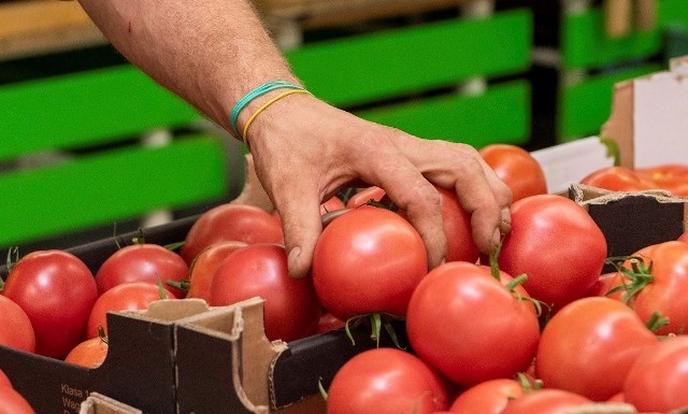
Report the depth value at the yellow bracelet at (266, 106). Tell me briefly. Roughly 1.20 meters.
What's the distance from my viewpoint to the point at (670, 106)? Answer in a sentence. Its depth is about 1.64 meters.
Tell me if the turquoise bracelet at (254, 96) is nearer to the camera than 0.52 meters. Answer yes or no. No.
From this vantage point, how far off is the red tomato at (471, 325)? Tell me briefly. Depth: 1.05 meters.
